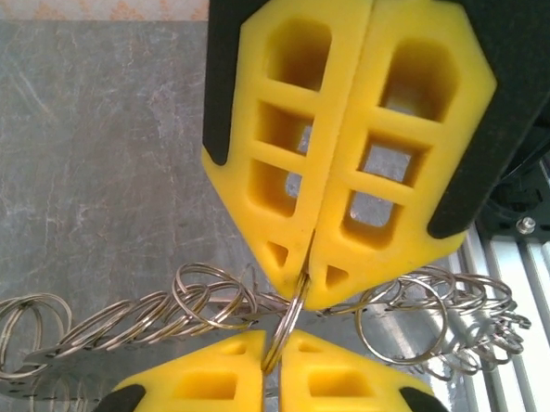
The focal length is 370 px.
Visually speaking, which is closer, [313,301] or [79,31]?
[313,301]

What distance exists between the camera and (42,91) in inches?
18.08

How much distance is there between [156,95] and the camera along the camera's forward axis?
0.447 meters

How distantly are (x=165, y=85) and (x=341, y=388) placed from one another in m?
0.454

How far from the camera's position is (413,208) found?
0.212ft

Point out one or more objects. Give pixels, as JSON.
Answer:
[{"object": "keyring", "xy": [201, 292]}]

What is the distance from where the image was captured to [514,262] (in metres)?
0.306

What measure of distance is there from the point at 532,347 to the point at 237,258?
23.2 cm

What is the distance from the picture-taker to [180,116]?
16.62 inches

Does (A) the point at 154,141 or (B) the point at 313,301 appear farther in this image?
(A) the point at 154,141

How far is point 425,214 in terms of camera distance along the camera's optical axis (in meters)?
0.064

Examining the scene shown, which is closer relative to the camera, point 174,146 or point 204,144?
point 204,144

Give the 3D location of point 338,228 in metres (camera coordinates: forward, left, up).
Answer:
(0.072, -0.012, -0.004)

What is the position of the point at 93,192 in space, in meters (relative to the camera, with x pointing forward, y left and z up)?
(0.361, 0.183, 0.013)

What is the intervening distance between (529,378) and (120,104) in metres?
0.477

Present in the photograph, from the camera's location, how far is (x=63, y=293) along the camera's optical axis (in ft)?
0.980

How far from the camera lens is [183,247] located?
0.322 metres

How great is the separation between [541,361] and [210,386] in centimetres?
28.7
